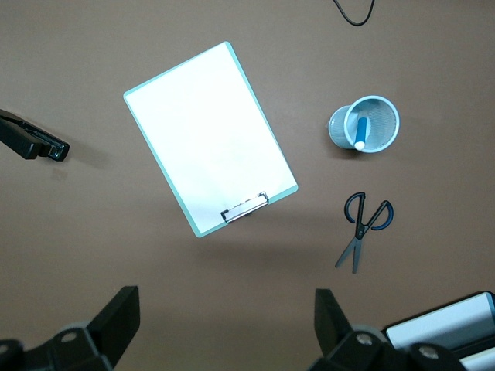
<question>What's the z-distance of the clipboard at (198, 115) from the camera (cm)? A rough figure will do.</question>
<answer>56 cm.</answer>
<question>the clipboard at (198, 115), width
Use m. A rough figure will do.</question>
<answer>Around 0.22 m, I'd say.</answer>
